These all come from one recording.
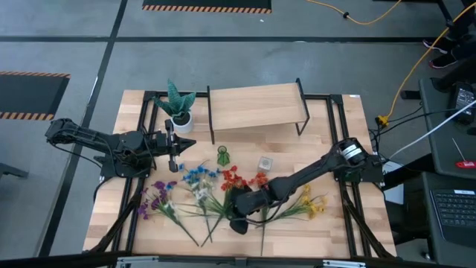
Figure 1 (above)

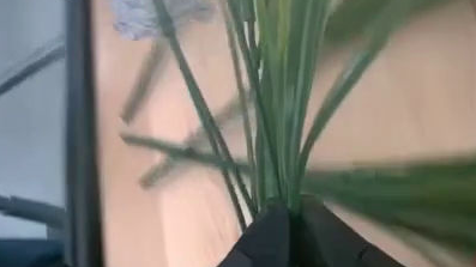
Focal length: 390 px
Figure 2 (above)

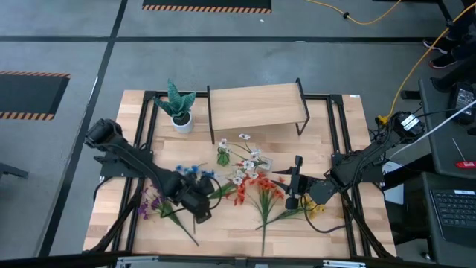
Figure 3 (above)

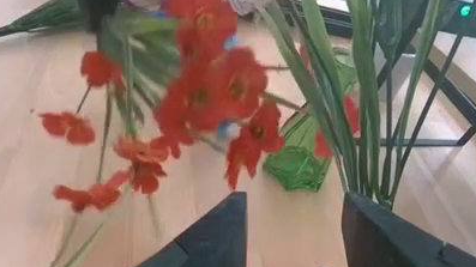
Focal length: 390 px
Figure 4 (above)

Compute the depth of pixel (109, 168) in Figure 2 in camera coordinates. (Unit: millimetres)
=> 252 millimeters
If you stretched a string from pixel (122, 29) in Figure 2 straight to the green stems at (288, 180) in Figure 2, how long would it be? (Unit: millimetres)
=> 222 millimeters
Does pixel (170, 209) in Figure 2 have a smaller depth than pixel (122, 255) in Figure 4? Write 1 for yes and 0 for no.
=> 1
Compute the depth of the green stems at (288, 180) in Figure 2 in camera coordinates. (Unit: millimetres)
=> 109 millimeters
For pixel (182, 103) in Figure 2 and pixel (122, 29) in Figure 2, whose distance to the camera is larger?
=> Pixel (122, 29) in Figure 2
